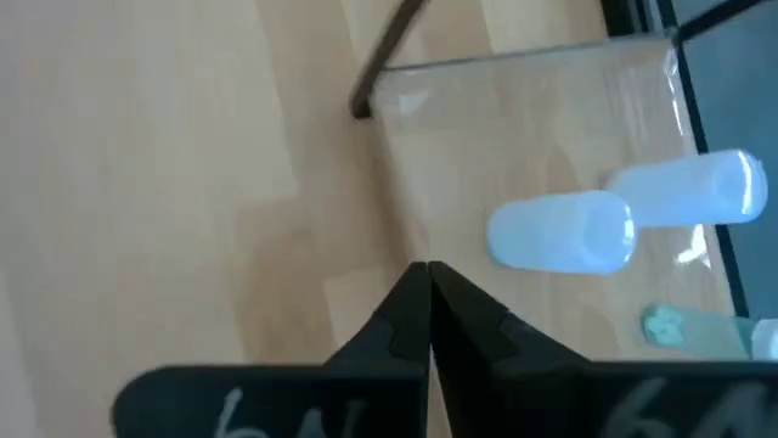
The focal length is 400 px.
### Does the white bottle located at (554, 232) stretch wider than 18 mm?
yes

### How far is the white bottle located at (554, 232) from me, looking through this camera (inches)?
It's about 6.2 in away.

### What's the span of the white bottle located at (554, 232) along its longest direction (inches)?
It's 2.6 in long.

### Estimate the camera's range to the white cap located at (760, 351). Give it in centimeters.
It's roughly 16.7 cm from the lens.

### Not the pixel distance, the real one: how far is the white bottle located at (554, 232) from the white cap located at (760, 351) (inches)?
I'd say 4.1 in.

